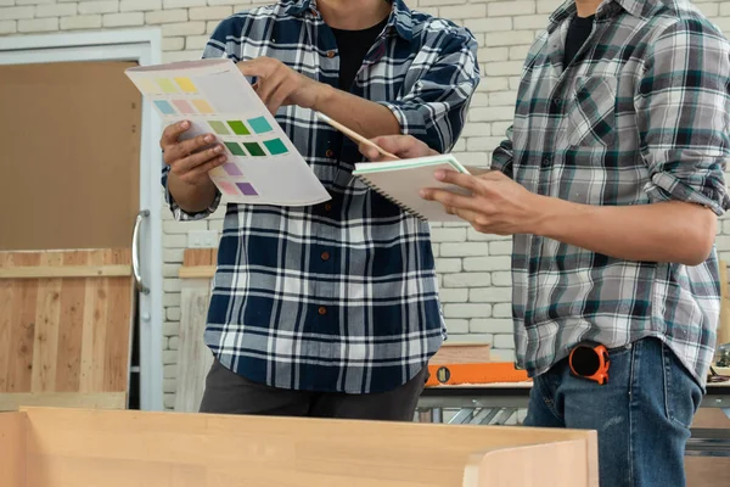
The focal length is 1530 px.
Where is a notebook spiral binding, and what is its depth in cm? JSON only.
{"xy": [391, 197], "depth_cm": 242.5}
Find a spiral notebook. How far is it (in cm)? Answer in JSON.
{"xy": [411, 183], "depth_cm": 229.1}
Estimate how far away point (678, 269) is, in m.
2.261
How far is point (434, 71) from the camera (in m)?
2.638
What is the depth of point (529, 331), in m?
2.368
